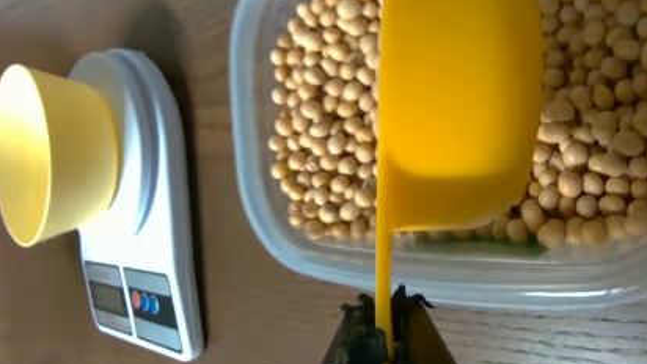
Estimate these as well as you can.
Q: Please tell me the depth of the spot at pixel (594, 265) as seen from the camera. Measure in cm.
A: The spot at pixel (594, 265) sits about 11.6 centimeters away.
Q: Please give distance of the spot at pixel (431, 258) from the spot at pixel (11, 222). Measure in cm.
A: Estimated: 34.0 centimeters.
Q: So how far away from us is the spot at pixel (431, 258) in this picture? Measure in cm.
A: Around 14.6 centimeters.
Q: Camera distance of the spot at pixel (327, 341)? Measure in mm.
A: I'd estimate 276 millimeters.
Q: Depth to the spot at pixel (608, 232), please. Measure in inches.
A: That's 4.8 inches.
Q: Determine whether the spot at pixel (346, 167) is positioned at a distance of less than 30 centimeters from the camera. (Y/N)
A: Y
